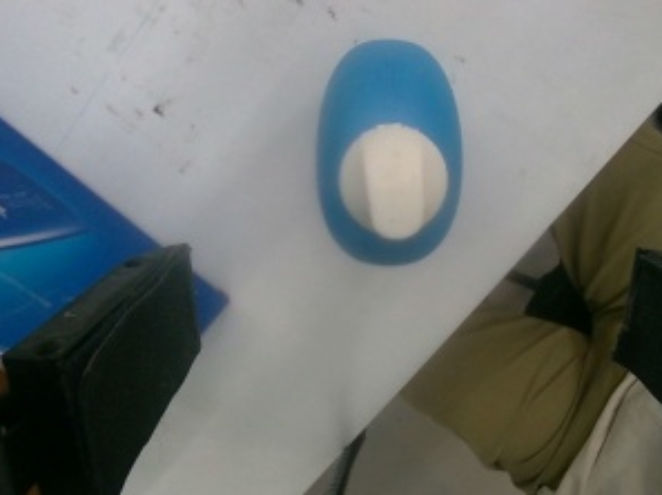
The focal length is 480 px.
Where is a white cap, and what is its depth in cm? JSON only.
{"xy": [393, 170], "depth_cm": 13.7}
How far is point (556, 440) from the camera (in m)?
0.489
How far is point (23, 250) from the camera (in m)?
0.236
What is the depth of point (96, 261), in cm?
27.2
